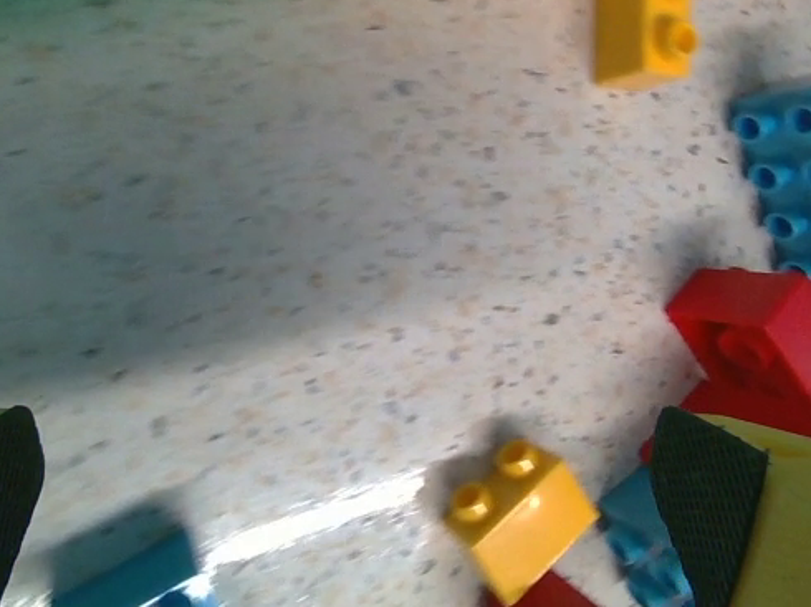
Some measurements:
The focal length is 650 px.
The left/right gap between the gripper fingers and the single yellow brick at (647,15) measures 7.6 cm right.
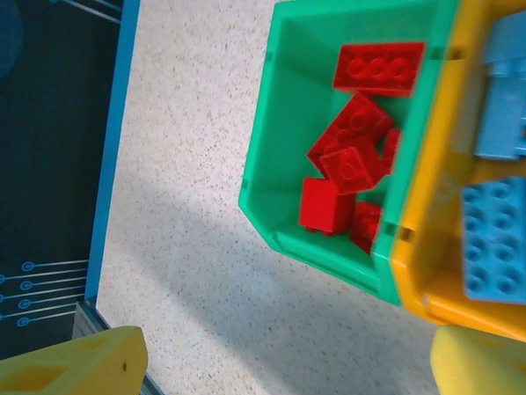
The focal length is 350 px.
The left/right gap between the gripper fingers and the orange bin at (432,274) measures 8.9 cm right.
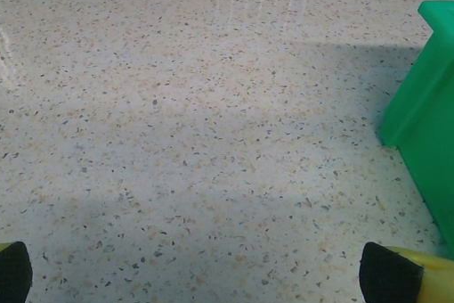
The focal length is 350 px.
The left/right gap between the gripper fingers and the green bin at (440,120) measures 12.5 cm right.
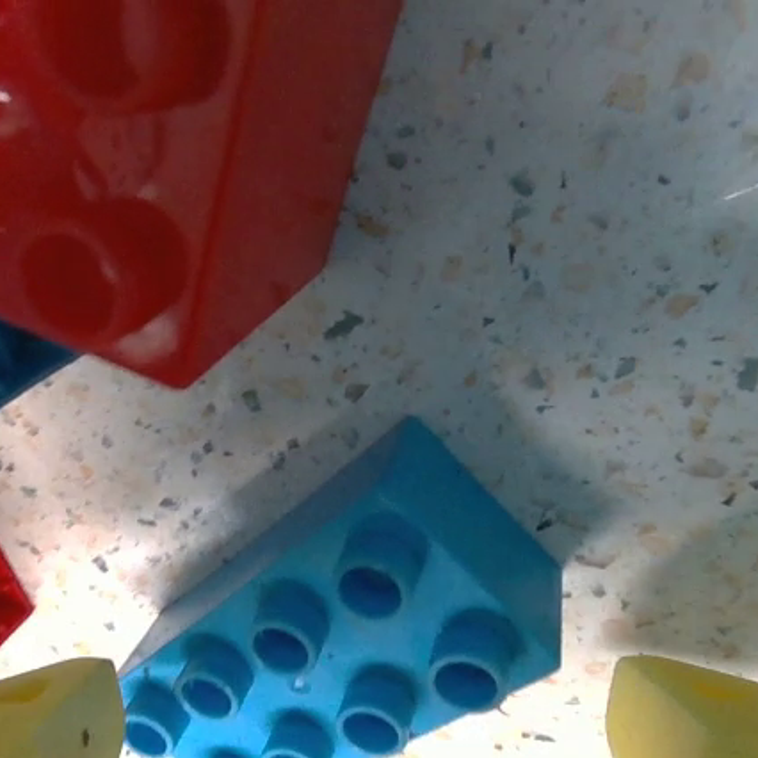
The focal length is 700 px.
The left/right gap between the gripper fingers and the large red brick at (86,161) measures 2.1 cm left.
